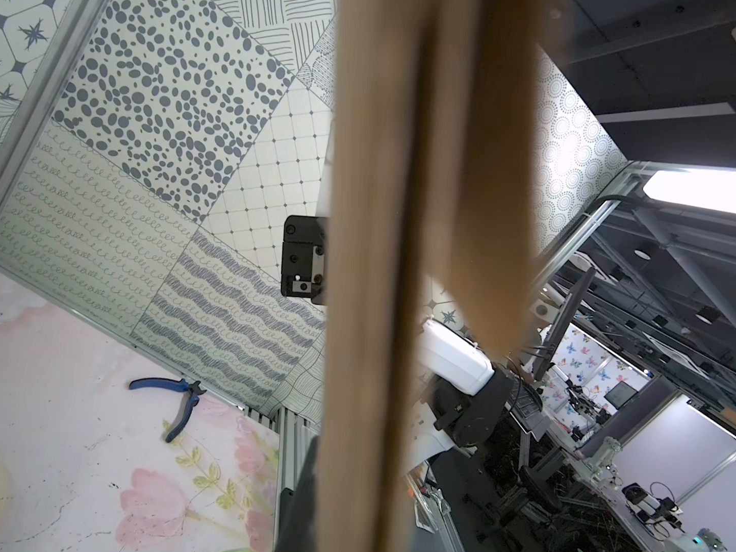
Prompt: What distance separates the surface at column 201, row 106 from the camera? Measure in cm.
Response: Roughly 60.8 centimetres from the viewpoint.

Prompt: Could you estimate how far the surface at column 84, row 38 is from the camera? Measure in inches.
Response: 21.2 inches from the camera.

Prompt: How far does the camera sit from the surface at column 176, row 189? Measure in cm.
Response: Somewhere near 64.9 centimetres.

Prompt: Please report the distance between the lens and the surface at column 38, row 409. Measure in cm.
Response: Around 45.8 centimetres.

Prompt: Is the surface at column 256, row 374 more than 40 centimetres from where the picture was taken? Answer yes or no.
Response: Yes.

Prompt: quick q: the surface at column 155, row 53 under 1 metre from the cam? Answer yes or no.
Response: Yes.

